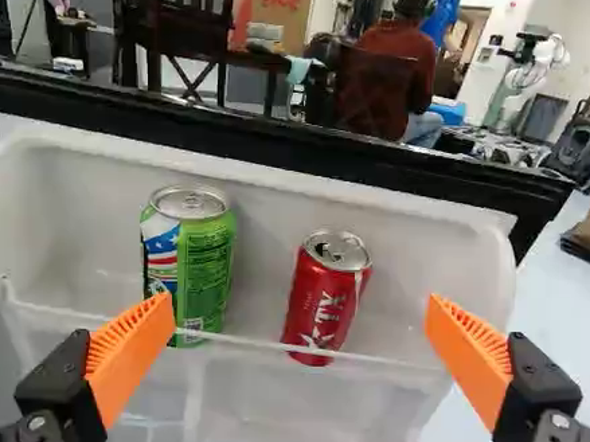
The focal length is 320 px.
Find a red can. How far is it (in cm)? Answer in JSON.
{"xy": [327, 298], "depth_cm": 22.4}
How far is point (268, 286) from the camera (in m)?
0.288
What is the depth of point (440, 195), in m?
0.245
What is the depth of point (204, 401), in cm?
29.5
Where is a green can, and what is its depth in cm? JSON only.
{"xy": [190, 261], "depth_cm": 20.6}
